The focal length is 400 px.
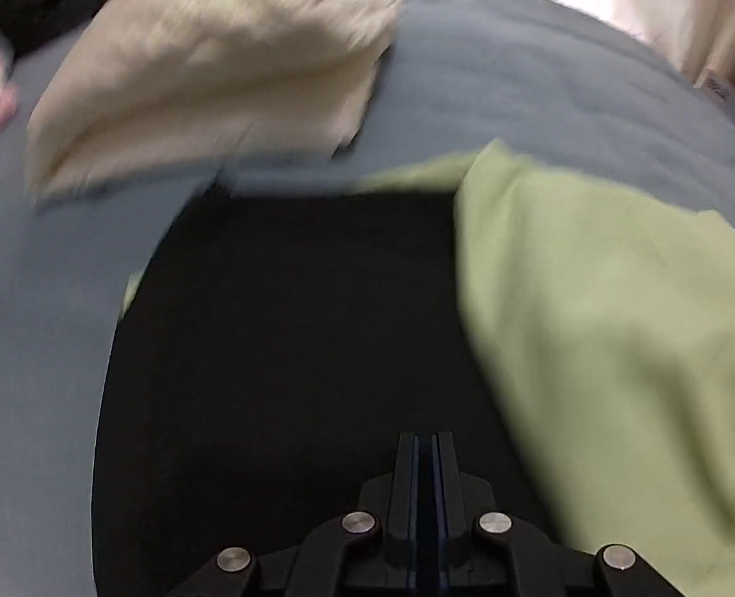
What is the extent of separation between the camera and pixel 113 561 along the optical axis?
0.304ft

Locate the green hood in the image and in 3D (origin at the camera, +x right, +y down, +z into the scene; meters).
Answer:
(633, 359), at (0.091, 0.019, 0.115)

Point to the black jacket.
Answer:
[302,327]

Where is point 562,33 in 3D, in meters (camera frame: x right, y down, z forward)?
(0.327, -0.496, 0.546)

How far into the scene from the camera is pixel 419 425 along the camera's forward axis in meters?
0.129

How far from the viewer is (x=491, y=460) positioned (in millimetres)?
121

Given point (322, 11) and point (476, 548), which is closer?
point (476, 548)

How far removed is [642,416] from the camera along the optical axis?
4.19 inches

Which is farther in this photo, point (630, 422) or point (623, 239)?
point (623, 239)

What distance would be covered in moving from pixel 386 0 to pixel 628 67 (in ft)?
1.877

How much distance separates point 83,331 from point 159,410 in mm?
84

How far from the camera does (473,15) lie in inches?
20.23

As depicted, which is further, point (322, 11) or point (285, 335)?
point (322, 11)

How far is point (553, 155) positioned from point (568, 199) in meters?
0.144

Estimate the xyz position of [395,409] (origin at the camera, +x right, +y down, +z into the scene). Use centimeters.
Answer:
(0.9, 3.8, 13.3)

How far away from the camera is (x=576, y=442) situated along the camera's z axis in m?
0.109

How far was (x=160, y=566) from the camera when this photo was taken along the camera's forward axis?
0.310ft

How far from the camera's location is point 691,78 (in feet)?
2.569

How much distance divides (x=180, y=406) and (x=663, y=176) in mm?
419
